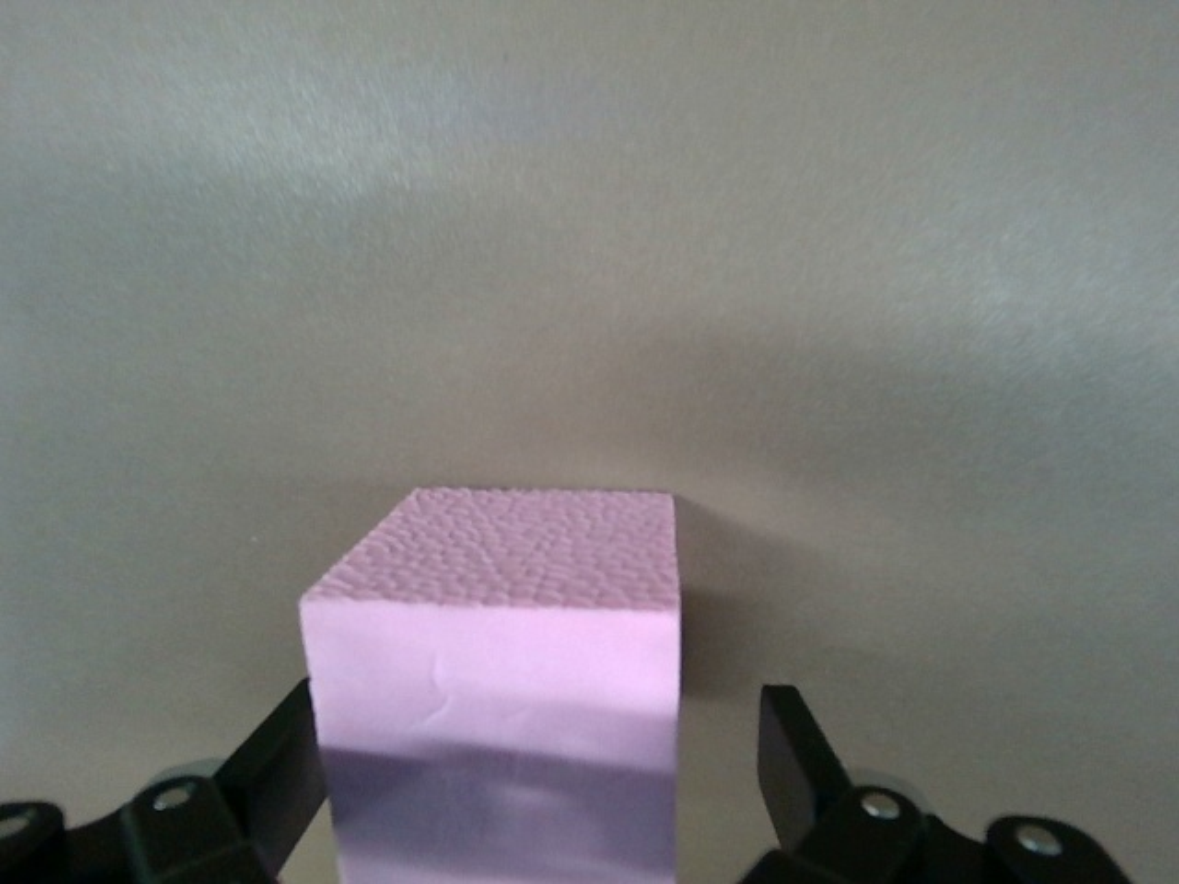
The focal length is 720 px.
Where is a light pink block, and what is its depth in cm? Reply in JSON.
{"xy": [492, 639], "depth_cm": 10.8}
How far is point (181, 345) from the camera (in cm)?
16.2
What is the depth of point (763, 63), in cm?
13.9
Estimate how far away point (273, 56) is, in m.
0.145
